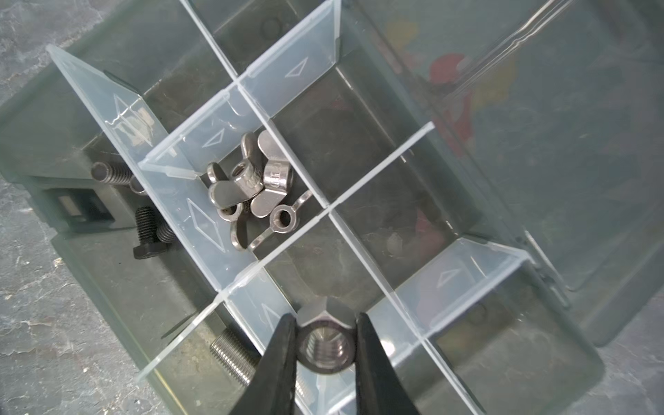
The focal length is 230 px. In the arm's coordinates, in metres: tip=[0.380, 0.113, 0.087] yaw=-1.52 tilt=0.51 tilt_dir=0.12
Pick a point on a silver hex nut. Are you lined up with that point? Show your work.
Silver hex nut: pixel (325, 346)
Where the gripper would land: (324, 331)
Error right in the picture ≈ 0.001 m
Error up in the picture ≈ -0.001 m
Picture right, in the arm's axes = (cos(yaw), sin(yaw)) = (cos(-1.52), sin(-1.52)) = (0.051, -0.999)
Picture up, in the arm's axes = (-sin(yaw), cos(yaw)) = (0.999, 0.051)
Move = error right * picture right + error up * picture up = 0.001 * (0.051, -0.999) + (-0.001) * (0.999, 0.051) = (-0.001, -0.001) m
Goal = tip + move = (0.380, 0.113) + (-0.001, -0.001) = (0.379, 0.112) m
Distance to move = sqrt((-0.001)^2 + (-0.001)^2) = 0.001 m
Lined up (within 0.02 m)? 0.001 < 0.02, so yes
